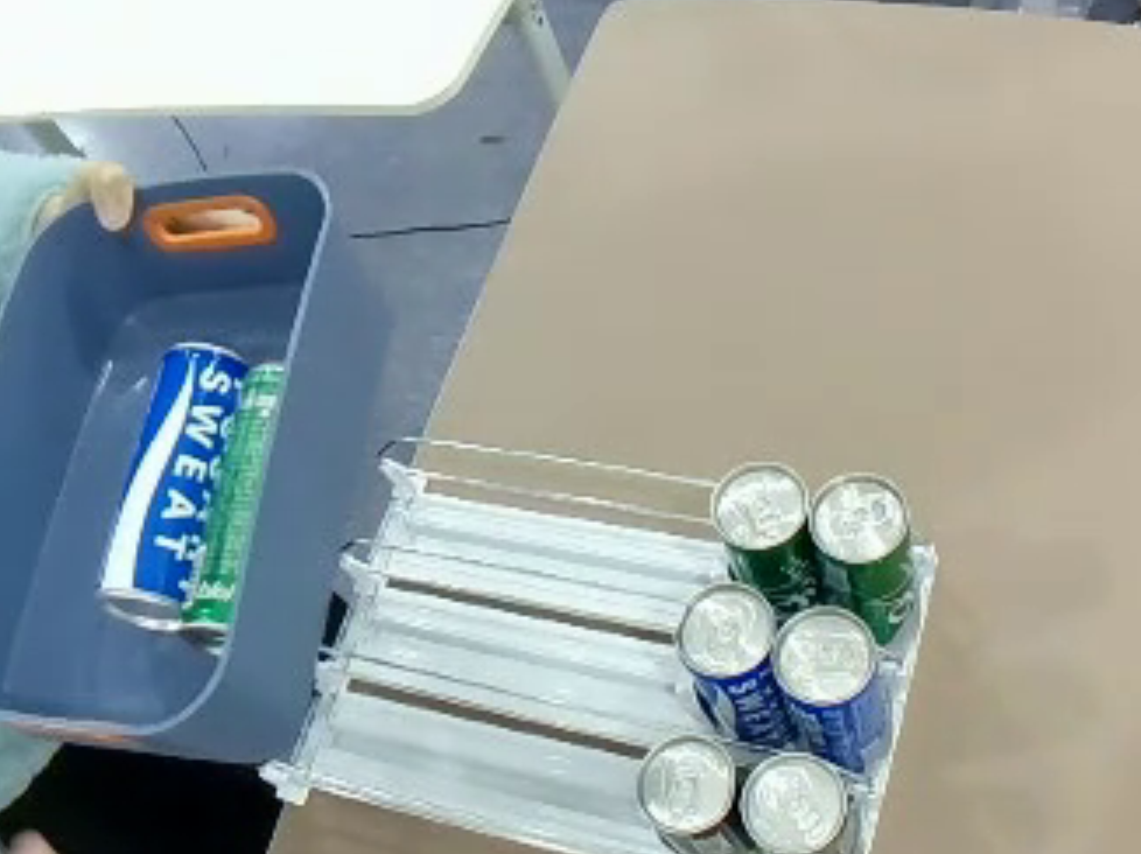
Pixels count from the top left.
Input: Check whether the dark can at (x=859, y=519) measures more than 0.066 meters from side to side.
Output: no
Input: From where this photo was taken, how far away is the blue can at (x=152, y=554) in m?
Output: 0.548 meters
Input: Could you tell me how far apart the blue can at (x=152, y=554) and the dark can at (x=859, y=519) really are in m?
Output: 0.348 meters
